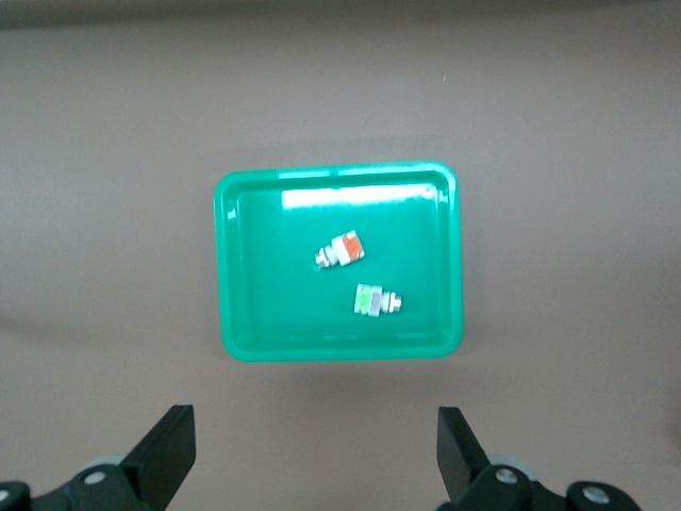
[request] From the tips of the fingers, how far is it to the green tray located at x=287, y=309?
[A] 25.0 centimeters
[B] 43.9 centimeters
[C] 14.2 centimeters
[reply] B
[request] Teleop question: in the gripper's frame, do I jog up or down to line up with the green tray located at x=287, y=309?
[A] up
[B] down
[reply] B
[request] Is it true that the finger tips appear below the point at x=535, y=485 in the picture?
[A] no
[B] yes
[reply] A
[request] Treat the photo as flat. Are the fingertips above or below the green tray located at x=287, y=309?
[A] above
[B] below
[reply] B
